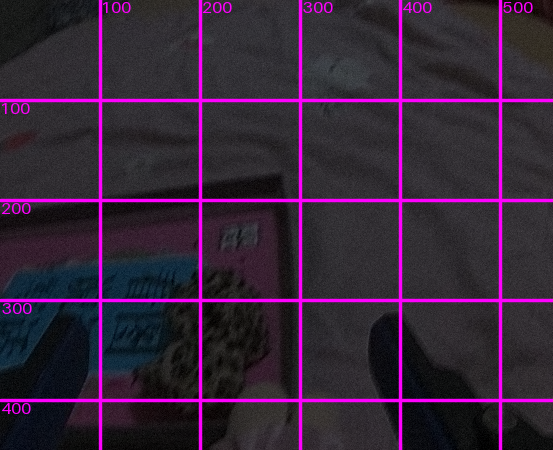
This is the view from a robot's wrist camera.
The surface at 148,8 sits 46 in from the camera.
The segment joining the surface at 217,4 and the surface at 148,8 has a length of 11 in.
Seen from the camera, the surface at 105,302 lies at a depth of 13 in.
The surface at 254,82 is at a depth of 24 in.
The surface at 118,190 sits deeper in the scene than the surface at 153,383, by 9 in.
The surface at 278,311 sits 12 in from the camera.
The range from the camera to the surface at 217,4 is 39 in.
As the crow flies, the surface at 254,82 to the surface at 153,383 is 18 in.
